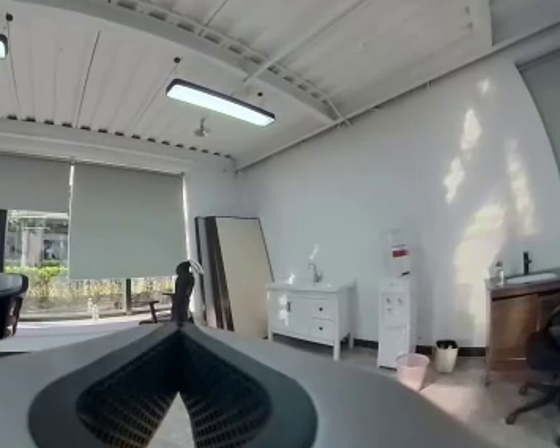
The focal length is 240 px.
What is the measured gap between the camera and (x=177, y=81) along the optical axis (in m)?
1.537

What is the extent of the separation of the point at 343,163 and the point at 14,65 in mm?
3790

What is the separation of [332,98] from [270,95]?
0.799m

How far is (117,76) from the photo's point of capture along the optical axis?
1.612 meters

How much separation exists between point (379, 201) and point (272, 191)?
168.2cm

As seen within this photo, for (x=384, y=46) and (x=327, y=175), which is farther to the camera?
(x=327, y=175)

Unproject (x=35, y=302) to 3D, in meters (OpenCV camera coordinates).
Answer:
(-2.845, 1.085, 1.838)

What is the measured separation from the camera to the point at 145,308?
2.996m

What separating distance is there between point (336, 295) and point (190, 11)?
295.1 centimetres

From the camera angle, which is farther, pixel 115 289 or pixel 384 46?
pixel 115 289

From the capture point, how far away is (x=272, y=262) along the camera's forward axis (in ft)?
12.812

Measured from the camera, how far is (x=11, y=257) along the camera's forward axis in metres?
1.646

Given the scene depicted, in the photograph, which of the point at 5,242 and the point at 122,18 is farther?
the point at 5,242

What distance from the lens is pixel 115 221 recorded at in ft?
8.903

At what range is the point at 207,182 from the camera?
3.869m

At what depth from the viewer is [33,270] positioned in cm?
185.4

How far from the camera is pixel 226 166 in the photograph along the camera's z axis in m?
4.147

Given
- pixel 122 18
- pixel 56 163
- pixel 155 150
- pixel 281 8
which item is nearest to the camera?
pixel 122 18

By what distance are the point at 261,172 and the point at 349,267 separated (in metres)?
2.083

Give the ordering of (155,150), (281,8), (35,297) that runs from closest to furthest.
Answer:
(281,8) < (35,297) < (155,150)

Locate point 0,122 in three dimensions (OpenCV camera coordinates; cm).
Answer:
(-310.6, -119.5, 133.9)

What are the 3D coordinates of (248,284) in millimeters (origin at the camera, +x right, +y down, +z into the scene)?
(-426, 883, 3455)

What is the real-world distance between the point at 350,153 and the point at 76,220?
3676mm
